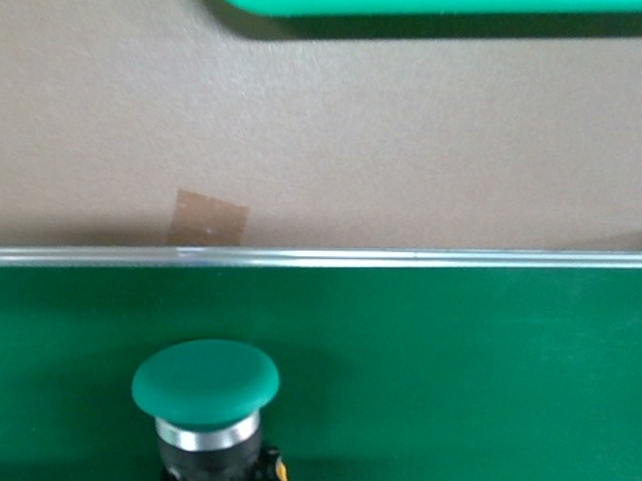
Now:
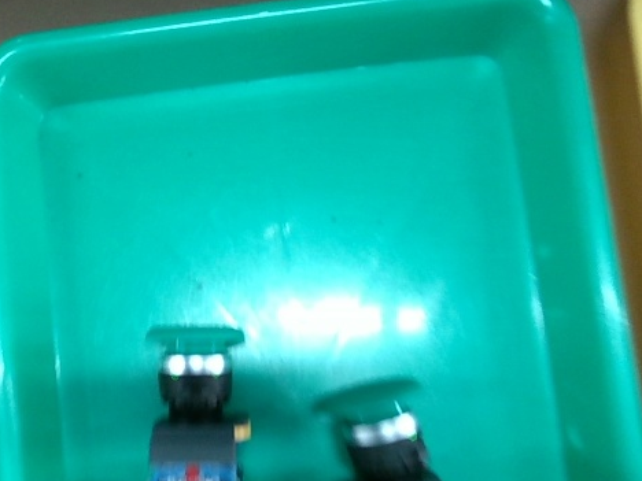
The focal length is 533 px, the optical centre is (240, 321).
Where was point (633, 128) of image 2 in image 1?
out of view
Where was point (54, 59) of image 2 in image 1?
out of view
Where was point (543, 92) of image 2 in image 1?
out of view
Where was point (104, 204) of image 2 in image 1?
out of view
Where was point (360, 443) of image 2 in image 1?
out of view
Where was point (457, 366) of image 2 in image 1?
out of view
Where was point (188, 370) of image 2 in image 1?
moved
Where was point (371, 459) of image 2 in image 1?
moved
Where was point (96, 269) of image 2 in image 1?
out of view
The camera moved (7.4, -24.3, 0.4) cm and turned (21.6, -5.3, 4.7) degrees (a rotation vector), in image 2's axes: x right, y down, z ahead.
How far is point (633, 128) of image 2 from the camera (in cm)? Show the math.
In image 1: out of view, so can't triangulate
Depth by eye ≈ 21.4 cm
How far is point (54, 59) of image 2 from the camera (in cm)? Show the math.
In image 1: out of view, so can't triangulate
Depth by eye ≈ 22.5 cm
